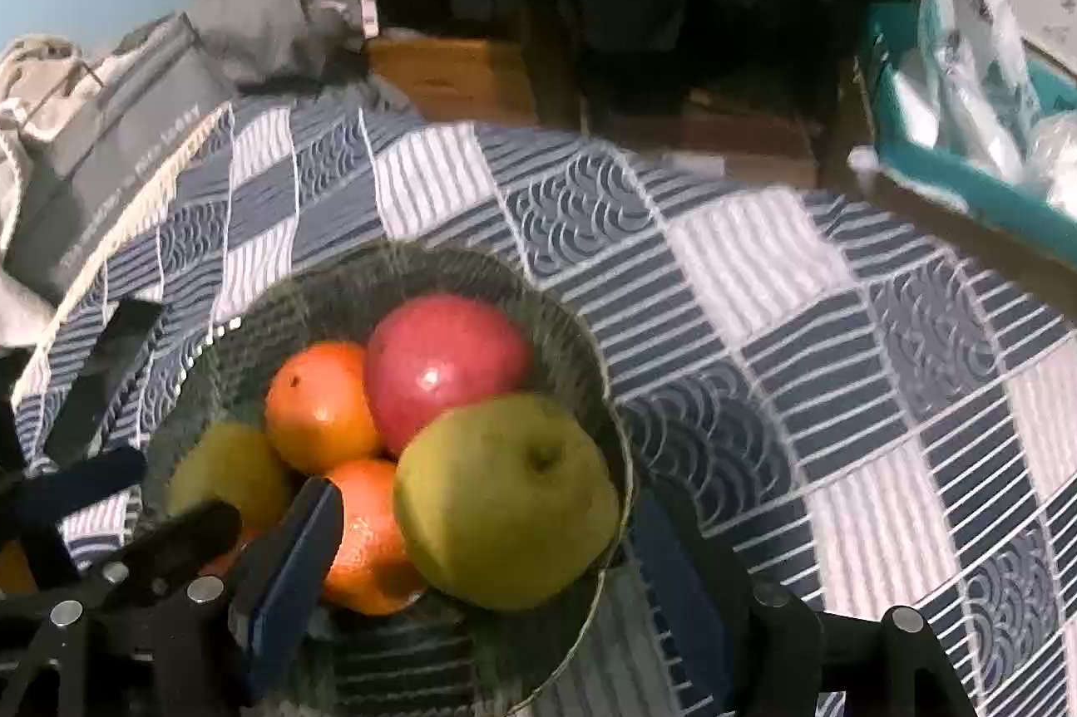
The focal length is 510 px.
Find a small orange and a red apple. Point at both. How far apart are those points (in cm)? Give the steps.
Small orange: pixel (371, 577), depth ≈ 17.7 cm
Red apple: pixel (445, 352), depth ≈ 18.9 cm
Gap across the image ≈ 8.9 cm
Depth gap = 18.9 - 17.7 = 1.2 cm
Distance = sqrt(gap across the image^2 + depth gap^2) = sqrt(8.9^2 + 1.2^2) = 9.0 cm
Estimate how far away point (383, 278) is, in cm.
27.0
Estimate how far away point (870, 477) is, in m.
0.166
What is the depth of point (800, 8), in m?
0.346
